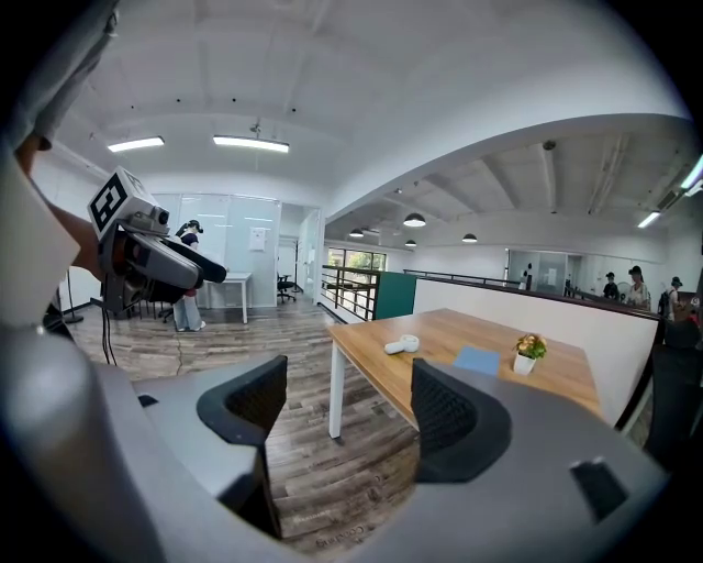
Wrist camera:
Operator: How much distance separates the camera from the point at (469, 242) in metres?
Robot: 5.48m
Operator: Checking: how far is the point at (469, 169) from my camera right now in metres?
Robot: 3.23m
Operator: Give an estimate of the distance between the point at (254, 324) and the point at (299, 156). [metres]
Robot: 3.67m
Operator: Give me the depth of the point at (299, 156). [metres]
Robot: 3.23m
Operator: Estimate, in the real 3D scene, the distance from the point at (260, 279) to the point at (469, 242). [metres]
Robot: 6.92m
Operator: What's the z-distance of the point at (296, 406) from the camera in metres?
Robot: 1.04m
